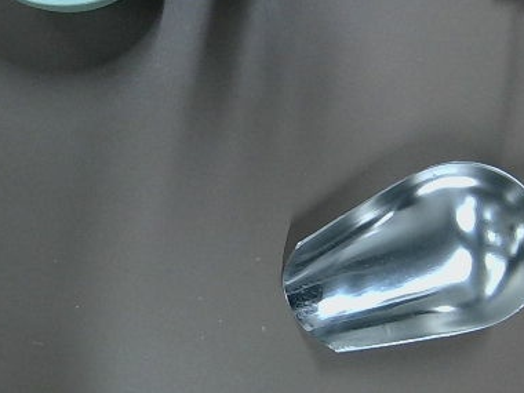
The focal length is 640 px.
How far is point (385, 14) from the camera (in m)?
0.41
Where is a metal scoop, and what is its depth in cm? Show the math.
Pixel: (440, 257)
Edge pixels: (442, 164), (475, 329)
Apparent span = √((475 - 442)² + (329 - 164)²) = 168 px
Actual span ≈ 9.9 cm
Depth = focal length · actual span / apparent span = 640 · 9.9 / 168 = 37.7 cm
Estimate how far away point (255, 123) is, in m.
0.40
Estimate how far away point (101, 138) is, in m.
0.39
